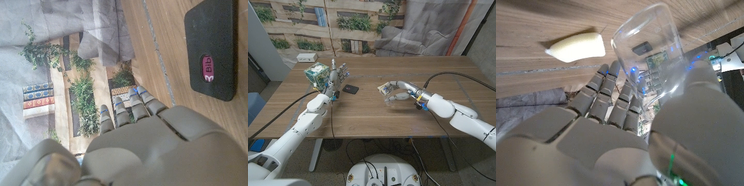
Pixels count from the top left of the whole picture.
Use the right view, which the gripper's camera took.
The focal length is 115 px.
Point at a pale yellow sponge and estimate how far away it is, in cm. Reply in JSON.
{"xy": [577, 46], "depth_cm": 21.7}
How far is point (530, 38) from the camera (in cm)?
18.6
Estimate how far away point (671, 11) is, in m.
0.238
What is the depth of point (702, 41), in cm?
57.9
